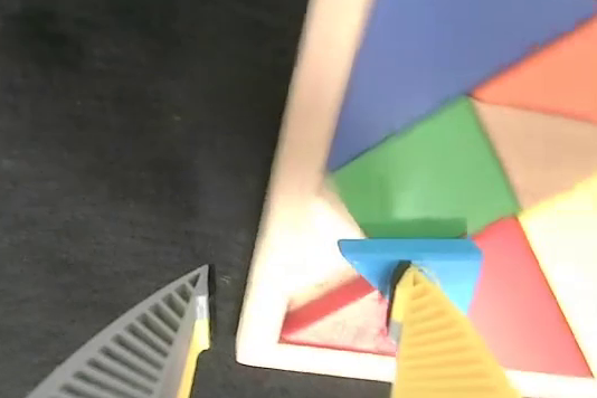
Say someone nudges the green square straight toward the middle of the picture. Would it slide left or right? left
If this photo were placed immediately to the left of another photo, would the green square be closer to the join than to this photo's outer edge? yes
